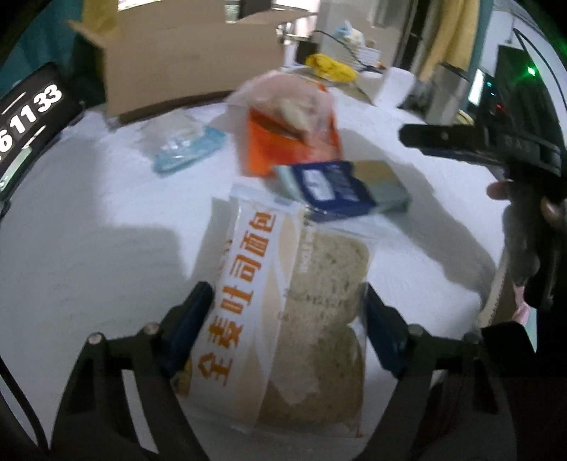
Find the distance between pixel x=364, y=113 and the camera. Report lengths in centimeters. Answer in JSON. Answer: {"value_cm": 31.8}
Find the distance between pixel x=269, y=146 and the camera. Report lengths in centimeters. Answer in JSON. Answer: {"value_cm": 18.6}
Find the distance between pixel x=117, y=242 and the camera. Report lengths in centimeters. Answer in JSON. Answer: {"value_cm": 12.6}
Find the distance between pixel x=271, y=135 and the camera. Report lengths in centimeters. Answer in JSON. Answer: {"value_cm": 19.0}
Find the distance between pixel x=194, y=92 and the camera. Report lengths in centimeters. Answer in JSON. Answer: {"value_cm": 23.2}
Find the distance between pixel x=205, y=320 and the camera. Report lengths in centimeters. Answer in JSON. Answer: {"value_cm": 8.7}
